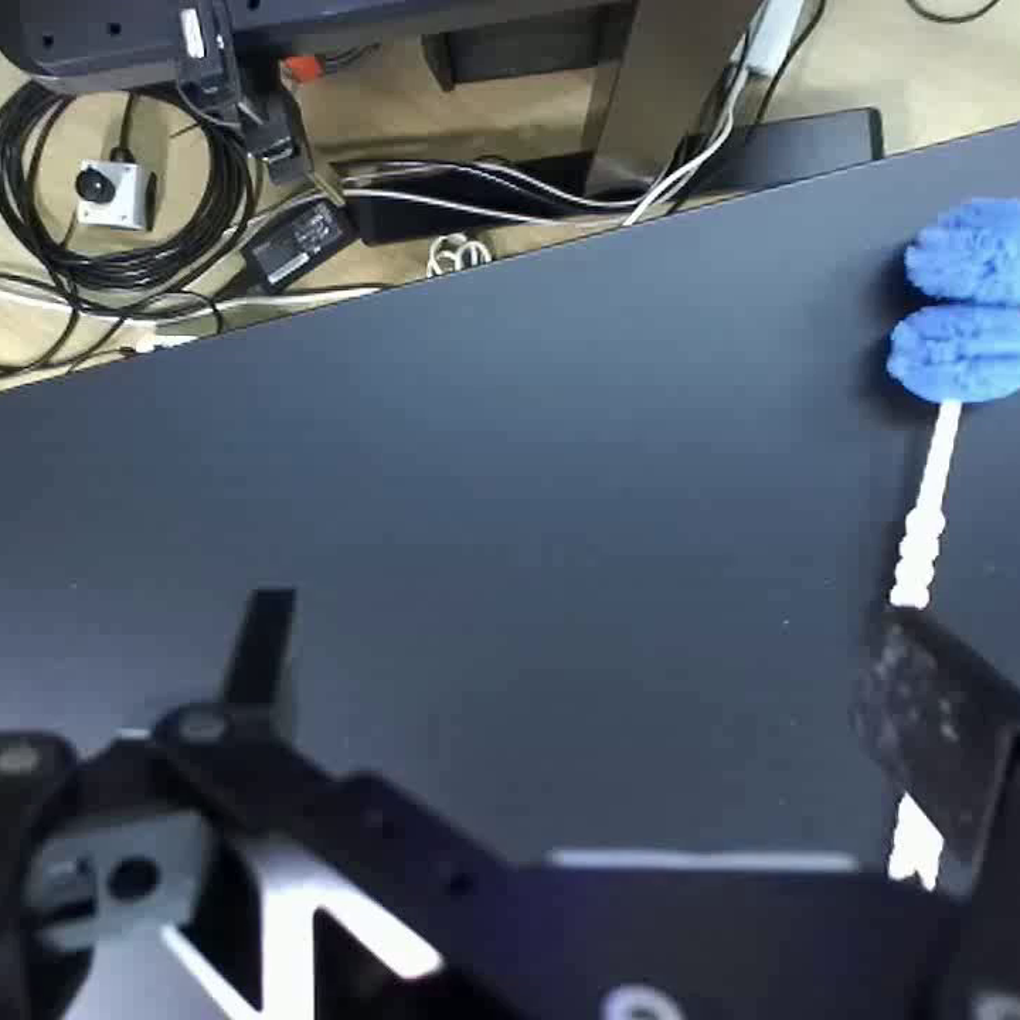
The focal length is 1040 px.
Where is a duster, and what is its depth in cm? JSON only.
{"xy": [965, 353], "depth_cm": 47.3}
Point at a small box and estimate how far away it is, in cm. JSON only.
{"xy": [114, 199], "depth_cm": 132.1}
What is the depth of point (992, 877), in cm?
8.7
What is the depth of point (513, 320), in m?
0.538
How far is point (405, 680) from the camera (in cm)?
56.3
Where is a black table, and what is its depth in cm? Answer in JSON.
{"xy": [468, 512], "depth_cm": 55.0}
